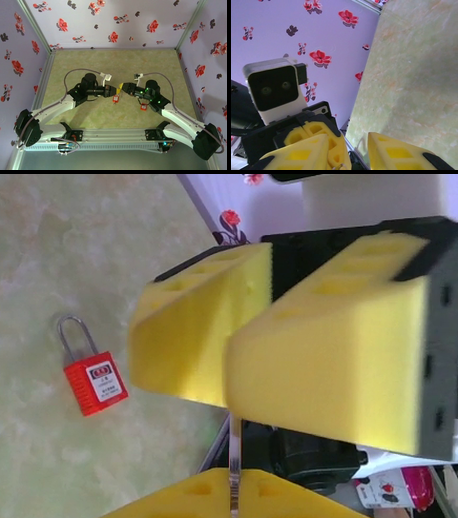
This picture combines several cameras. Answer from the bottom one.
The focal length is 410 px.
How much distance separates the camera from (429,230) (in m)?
0.104

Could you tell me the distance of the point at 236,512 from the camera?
0.232 feet

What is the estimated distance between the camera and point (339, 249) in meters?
0.139

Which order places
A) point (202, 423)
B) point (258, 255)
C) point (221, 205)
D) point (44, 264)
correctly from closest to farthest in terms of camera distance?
point (258, 255) < point (44, 264) < point (202, 423) < point (221, 205)

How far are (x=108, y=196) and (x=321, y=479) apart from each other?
383mm

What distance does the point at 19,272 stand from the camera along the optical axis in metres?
0.344

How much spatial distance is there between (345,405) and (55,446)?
296 mm

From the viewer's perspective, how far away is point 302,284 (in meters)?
0.088

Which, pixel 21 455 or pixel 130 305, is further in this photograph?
pixel 130 305

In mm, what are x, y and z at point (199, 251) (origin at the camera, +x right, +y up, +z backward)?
(-42, 138, -600)

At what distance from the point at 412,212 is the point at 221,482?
4.54 inches

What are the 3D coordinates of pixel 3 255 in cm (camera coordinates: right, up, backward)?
(-18.6, 7.4, -33.6)

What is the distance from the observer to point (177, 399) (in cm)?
44.9

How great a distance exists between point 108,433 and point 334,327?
325 mm

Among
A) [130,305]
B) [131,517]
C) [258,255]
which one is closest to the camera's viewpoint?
[131,517]

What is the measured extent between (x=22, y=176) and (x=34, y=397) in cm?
21.2

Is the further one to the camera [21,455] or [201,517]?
[21,455]

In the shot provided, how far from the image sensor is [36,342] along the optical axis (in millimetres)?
335

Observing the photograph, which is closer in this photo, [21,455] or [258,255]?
[258,255]

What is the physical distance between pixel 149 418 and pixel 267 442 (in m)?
0.127

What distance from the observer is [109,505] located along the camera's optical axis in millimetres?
340

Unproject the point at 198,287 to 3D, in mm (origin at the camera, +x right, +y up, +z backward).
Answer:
(-8, 15, -105)

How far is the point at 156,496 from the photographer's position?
0.077 m
